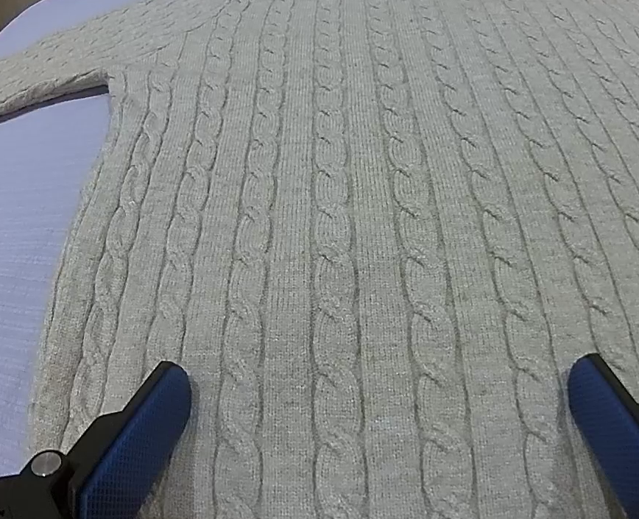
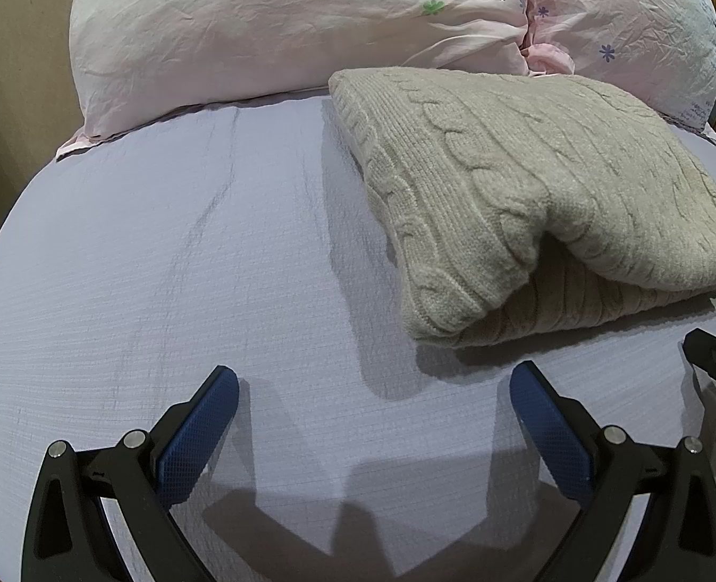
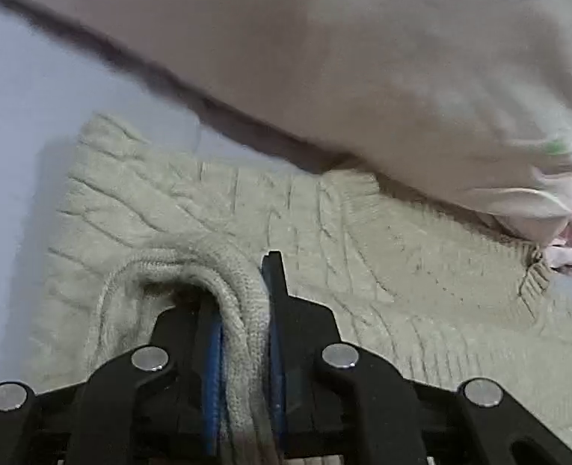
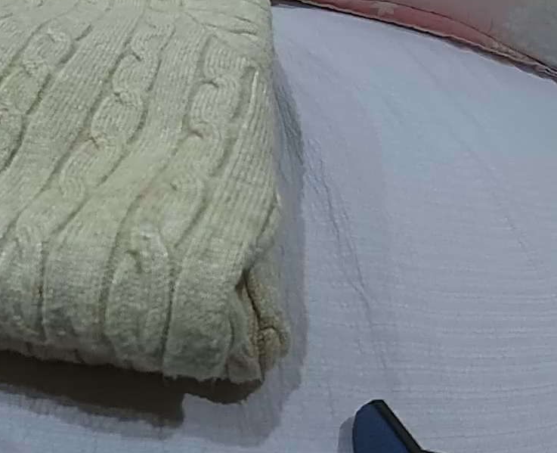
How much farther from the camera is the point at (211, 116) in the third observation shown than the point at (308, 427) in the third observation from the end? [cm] 9.5 centimeters.
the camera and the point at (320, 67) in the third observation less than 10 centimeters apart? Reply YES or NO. NO.
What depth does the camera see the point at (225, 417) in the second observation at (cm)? 9.7 centimeters.
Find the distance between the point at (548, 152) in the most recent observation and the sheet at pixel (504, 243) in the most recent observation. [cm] 11.7 centimeters.
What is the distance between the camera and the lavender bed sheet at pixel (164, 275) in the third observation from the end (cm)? 14.3 centimeters.
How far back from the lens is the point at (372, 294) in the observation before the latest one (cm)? 19.9 centimeters.
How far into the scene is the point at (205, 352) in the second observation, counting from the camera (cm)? 12.0 centimeters.
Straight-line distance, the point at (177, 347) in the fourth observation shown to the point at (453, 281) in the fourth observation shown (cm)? 12.9 centimeters.
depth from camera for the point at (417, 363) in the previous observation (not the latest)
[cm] 18.3 centimeters.
